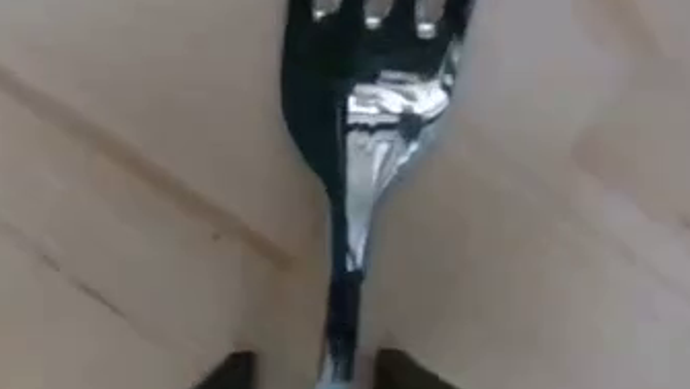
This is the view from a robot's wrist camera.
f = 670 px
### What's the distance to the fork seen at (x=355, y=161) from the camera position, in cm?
10.3 centimetres

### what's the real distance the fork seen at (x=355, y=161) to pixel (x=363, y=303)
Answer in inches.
1.0 inches

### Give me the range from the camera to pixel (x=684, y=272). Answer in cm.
12.3 centimetres

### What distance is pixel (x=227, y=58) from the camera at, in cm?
9.7 centimetres

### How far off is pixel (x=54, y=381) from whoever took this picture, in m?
0.102 metres

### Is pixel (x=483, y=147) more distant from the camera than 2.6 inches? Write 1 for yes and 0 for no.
1

